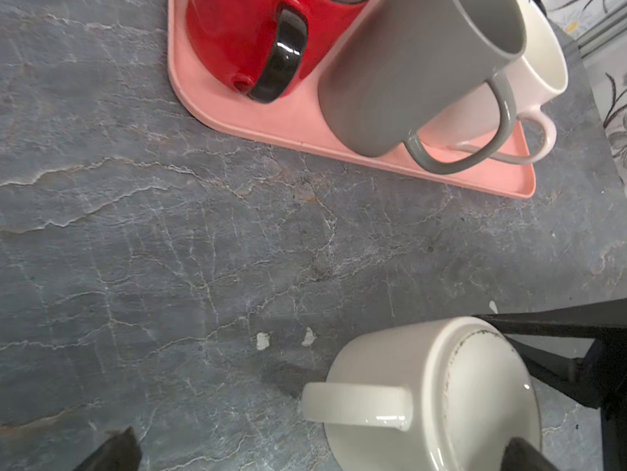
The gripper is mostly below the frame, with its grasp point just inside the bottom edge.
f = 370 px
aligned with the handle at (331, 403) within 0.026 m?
no
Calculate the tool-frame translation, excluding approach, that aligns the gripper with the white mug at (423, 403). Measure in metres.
0.044 m right and 0.035 m down
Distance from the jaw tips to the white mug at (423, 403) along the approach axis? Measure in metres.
0.046 m
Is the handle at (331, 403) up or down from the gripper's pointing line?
down
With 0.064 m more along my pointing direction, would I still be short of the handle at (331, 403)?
no
